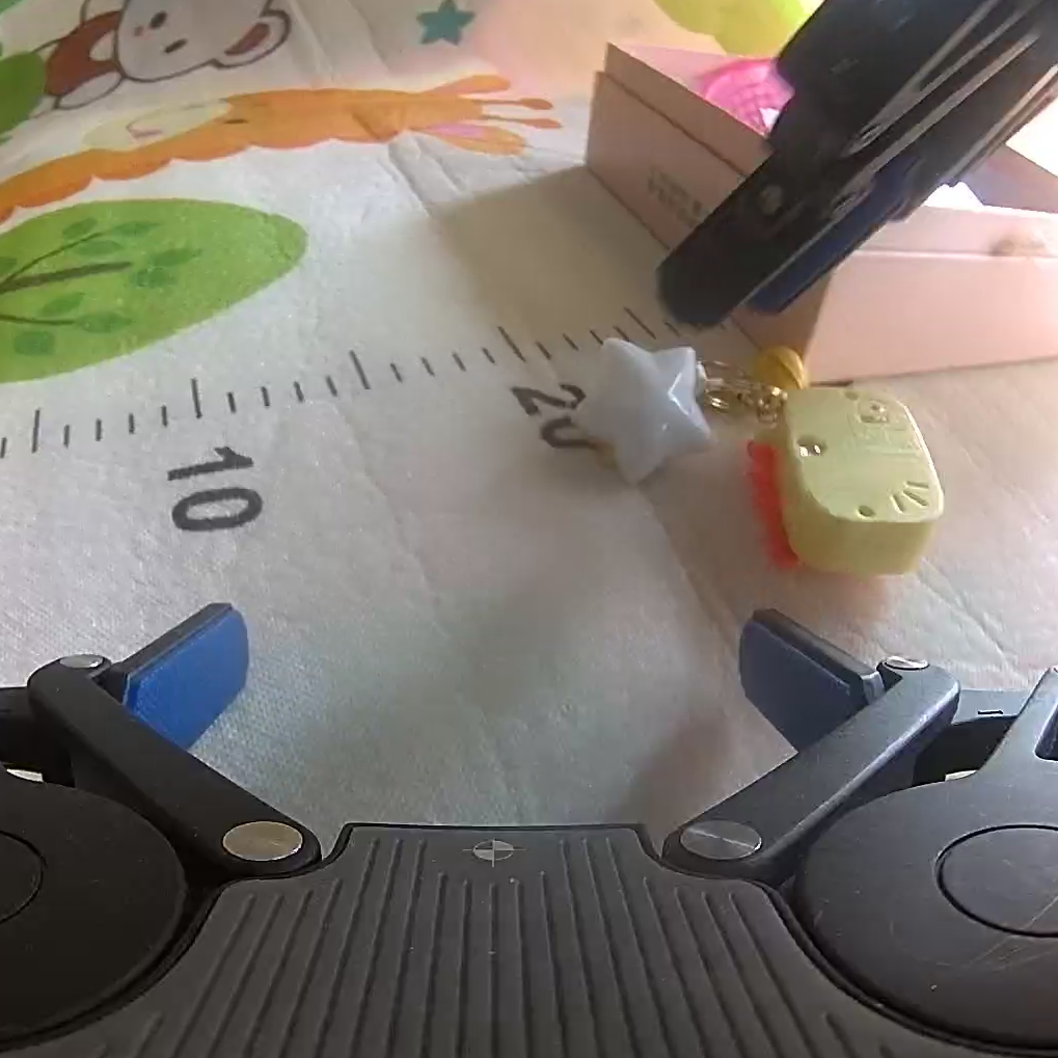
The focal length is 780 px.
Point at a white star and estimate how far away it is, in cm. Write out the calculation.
Position in the image: (647, 408)
Edges: (606, 341), (675, 458)
Size in pixels = √((675 - 606)² + (458 - 341)²) = 136 px
Actual size ≈ 3.7 cm
Distance from the camera = focal length · actual size / size in pixels = 780 · 3.7 / 136 = 21.2 cm
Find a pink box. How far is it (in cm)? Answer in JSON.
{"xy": [934, 300], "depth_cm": 23.7}
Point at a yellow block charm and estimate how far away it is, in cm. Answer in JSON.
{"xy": [852, 496], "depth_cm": 16.6}
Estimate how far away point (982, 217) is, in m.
0.221
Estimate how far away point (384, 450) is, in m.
0.209
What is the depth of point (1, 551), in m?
0.165
